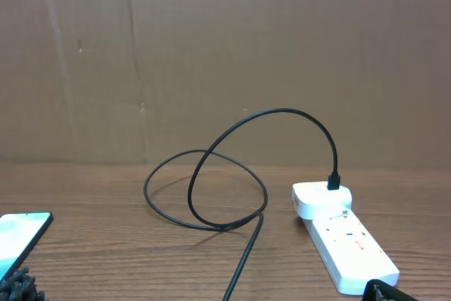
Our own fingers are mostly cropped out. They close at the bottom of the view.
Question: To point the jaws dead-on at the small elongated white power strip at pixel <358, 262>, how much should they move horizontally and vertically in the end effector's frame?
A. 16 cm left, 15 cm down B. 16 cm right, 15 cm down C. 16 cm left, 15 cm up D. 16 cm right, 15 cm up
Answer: B

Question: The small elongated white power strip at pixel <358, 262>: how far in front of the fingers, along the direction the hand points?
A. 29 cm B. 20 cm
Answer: B

